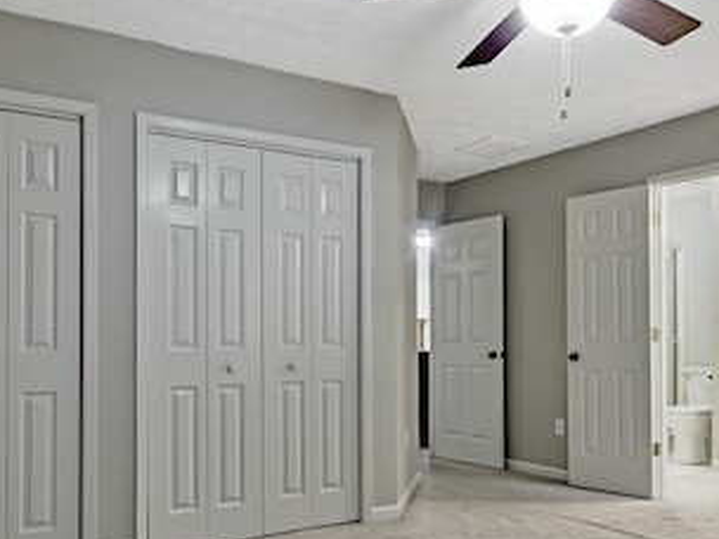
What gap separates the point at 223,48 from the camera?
3.84 m

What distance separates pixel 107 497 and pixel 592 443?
11.4 ft

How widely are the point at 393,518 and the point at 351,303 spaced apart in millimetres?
1293

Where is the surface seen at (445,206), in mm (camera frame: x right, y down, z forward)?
(770, -553, 6960)

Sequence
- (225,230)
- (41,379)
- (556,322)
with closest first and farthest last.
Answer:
(41,379) < (225,230) < (556,322)

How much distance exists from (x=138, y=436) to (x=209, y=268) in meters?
0.92

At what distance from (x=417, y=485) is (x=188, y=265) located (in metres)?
2.54

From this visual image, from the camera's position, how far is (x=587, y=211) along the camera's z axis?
18.3 feet

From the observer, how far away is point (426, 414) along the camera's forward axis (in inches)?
298

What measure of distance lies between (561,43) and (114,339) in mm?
2596

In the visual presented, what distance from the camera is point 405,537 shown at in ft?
13.1

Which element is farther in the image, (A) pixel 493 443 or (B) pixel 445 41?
(A) pixel 493 443

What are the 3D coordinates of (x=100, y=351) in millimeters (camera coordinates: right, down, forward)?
(-1214, 385, 3462)

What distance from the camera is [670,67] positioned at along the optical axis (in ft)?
13.7

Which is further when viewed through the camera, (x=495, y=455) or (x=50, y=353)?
(x=495, y=455)

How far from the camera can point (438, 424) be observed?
671 centimetres

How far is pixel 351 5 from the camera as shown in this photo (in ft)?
11.0

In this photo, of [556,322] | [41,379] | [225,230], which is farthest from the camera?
[556,322]

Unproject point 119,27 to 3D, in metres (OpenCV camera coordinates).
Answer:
(-1.12, -1.12, 3.55)

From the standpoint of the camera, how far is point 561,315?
5801 millimetres

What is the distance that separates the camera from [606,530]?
13.8 feet

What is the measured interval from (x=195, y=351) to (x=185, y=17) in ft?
5.20

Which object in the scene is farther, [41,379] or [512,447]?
[512,447]
